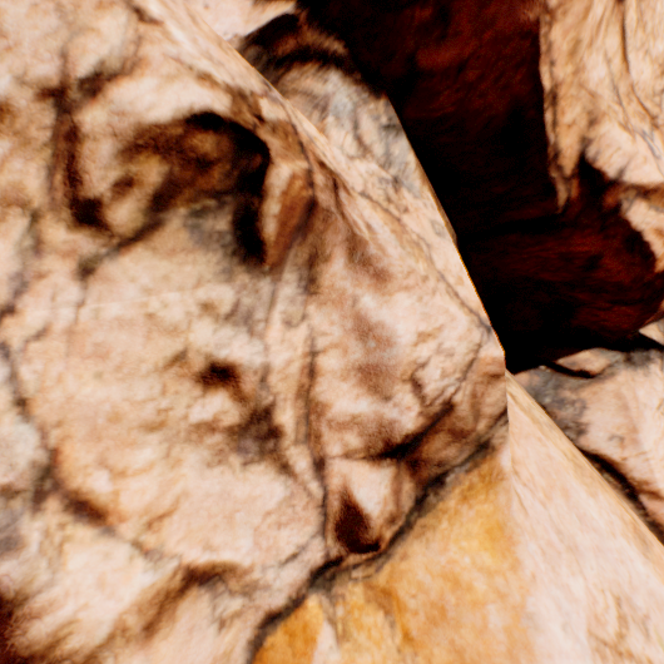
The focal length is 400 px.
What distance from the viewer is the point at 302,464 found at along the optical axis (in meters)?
4.72

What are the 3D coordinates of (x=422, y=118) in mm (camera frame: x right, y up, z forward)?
(1365, 3206, 6189)

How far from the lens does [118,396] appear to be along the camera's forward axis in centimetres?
392

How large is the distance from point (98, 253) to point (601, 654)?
22.3 feet

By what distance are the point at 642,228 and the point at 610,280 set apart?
0.95m

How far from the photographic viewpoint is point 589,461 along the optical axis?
8691mm

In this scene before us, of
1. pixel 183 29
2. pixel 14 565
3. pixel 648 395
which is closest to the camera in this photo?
pixel 14 565

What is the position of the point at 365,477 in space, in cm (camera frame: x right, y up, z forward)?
(41, -184, 497)

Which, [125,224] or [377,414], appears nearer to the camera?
[125,224]

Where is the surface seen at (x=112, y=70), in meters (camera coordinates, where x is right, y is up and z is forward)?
(-1.93, 2.28, 3.59)

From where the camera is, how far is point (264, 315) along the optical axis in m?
4.45

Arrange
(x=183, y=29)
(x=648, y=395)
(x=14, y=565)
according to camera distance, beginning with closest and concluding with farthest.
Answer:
(x=14, y=565) → (x=183, y=29) → (x=648, y=395)

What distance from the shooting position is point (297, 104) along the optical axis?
18.3 feet

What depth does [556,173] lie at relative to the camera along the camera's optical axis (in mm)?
6329

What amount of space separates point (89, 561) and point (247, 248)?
342 centimetres

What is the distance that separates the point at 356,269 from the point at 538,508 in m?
4.20

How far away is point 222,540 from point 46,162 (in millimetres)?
4212

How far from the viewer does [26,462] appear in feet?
12.0

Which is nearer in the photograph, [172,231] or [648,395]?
[172,231]

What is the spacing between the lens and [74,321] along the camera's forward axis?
152 inches

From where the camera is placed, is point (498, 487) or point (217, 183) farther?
point (498, 487)

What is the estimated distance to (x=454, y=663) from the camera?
428 cm

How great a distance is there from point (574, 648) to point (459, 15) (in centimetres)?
750
